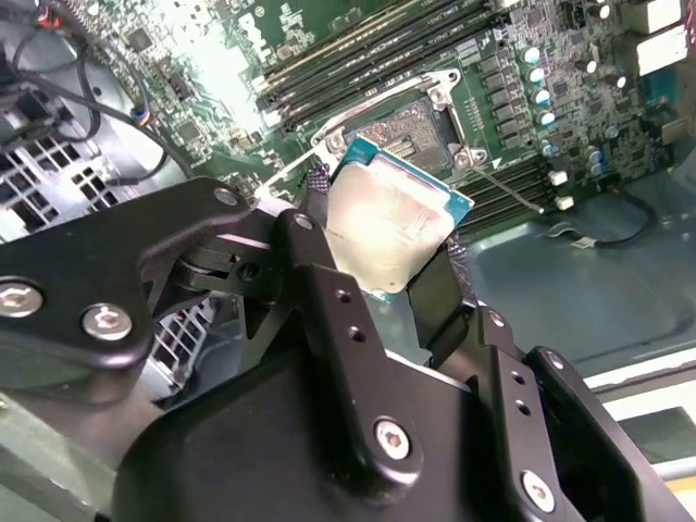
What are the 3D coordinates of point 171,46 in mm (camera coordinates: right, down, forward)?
(-106, -129, 260)

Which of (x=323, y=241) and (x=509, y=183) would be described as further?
(x=509, y=183)

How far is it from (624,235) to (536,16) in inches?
5.49

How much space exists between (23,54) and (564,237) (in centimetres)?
35.9

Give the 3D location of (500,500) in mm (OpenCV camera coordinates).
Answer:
(24, 37, 65)

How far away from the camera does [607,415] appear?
98 millimetres

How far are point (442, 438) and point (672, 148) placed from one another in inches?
11.72

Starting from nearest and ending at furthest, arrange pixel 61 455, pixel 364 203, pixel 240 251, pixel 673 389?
pixel 61 455
pixel 240 251
pixel 364 203
pixel 673 389

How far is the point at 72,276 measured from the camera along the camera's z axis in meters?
0.064

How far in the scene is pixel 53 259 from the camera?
6.5 cm

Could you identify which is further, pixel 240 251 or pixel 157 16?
pixel 157 16

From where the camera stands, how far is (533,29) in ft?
0.810

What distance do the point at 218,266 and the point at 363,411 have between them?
54mm

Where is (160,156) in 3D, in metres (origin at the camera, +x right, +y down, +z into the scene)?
(-0.135, -0.075, 0.312)

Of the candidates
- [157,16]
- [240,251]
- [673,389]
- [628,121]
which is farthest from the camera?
[628,121]

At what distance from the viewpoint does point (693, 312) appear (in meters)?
0.199

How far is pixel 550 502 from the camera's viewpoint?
0.217 feet

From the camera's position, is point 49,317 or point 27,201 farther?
point 27,201

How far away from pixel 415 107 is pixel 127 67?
0.597ft

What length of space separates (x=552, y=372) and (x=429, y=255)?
5.7cm

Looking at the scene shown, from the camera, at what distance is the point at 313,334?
0.255ft

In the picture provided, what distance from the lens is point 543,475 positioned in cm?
7.1

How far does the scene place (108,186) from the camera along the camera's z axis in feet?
1.048
